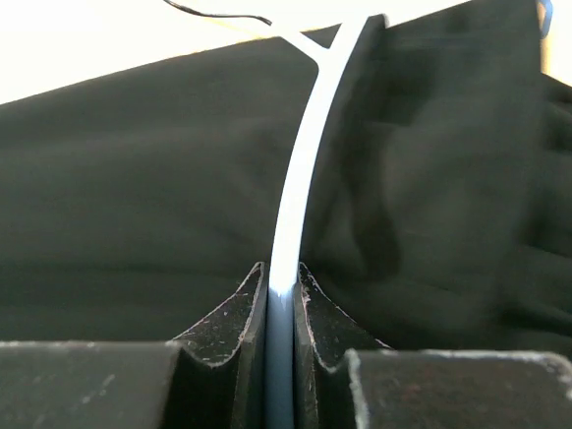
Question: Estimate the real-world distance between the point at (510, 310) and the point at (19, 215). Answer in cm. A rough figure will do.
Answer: About 24 centimeters.

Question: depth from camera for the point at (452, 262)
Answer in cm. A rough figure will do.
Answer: The point at (452, 262) sits about 18 centimeters away.

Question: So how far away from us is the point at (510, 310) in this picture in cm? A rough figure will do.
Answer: Roughly 17 centimeters.

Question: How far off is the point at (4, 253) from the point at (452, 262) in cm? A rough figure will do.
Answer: Around 21 centimeters.

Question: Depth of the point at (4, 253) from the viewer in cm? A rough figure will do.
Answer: 18 centimeters.

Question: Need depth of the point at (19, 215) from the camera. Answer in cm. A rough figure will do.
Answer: Around 19 centimeters.

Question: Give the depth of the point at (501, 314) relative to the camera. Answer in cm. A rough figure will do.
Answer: It's 17 centimeters away.

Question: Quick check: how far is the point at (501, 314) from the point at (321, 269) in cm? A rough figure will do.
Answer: ~8 centimeters

